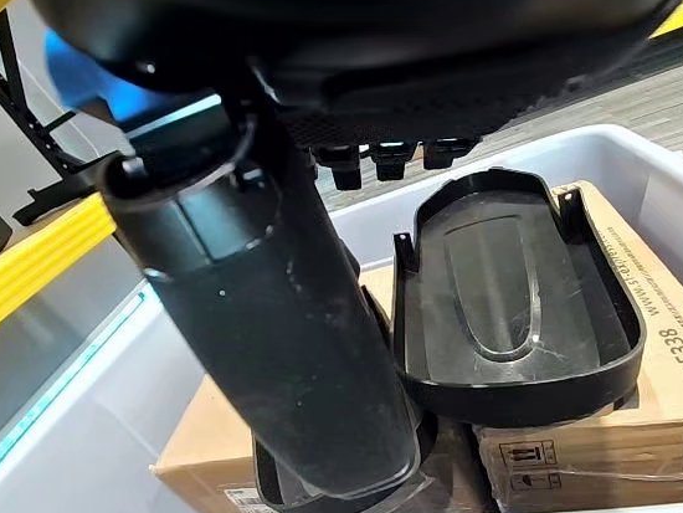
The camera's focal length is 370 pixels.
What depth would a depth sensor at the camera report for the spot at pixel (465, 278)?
27.1 cm

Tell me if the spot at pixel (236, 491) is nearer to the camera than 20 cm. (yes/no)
No

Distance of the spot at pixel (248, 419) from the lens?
6.8 cm

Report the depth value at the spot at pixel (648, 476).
19.1 cm

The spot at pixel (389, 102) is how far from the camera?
5.9 cm

